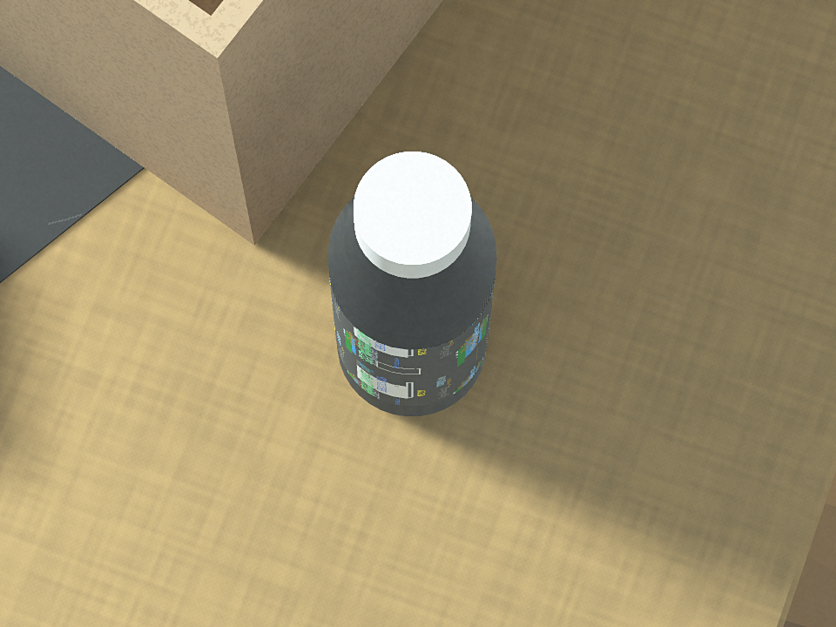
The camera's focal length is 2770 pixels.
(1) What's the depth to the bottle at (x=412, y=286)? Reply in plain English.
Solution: From the viewpoint of this photo, the bottle at (x=412, y=286) is 28.3 inches away.
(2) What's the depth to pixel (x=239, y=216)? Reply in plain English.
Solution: From the viewpoint of this photo, pixel (x=239, y=216) is 32.5 inches away.
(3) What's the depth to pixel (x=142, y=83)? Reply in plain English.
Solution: From the viewpoint of this photo, pixel (x=142, y=83) is 29.9 inches away.
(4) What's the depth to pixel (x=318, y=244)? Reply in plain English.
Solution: From the viewpoint of this photo, pixel (x=318, y=244) is 33.5 inches away.
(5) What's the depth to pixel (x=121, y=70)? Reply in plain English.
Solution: From the viewpoint of this photo, pixel (x=121, y=70) is 30.0 inches away.
